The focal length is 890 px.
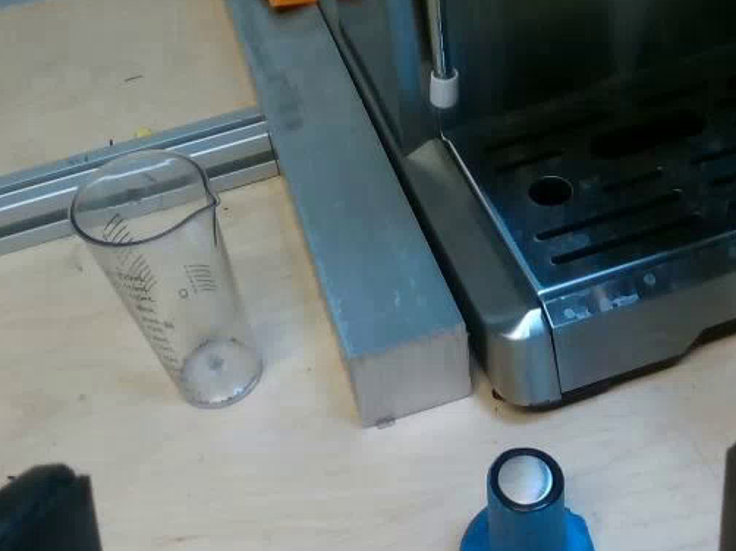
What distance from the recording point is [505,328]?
1.153ft

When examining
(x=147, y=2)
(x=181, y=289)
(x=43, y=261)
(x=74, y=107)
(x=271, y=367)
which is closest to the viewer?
(x=181, y=289)

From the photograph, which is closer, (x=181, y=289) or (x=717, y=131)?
(x=181, y=289)

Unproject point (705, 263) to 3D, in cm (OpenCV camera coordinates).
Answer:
(13.5, -0.5, 35.6)

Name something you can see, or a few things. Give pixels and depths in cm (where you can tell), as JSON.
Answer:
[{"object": "blue tamper", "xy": [528, 542], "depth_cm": 29.2}, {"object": "empty clear measuring glass", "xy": [176, 279]}, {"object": "aluminium rail", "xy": [52, 191], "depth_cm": 49.5}, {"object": "espresso machine", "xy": [638, 169], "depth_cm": 39.5}, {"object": "grey metal bar", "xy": [345, 198], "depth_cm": 41.7}]

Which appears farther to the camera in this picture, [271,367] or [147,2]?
[147,2]

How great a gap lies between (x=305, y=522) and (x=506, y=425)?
0.094 m

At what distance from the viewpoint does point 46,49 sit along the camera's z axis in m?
0.640

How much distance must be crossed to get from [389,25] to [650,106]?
13.0 centimetres

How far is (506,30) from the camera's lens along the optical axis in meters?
0.401

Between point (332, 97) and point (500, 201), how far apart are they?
0.411ft

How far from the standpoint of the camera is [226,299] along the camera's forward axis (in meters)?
0.368

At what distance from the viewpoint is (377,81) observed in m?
0.460

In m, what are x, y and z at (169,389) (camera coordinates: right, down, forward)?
(-0.093, 0.054, 0.418)

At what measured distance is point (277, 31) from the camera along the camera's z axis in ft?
1.707

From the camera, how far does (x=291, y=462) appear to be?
0.381 meters

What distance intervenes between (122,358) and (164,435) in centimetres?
5.5

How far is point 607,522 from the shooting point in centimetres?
34.2
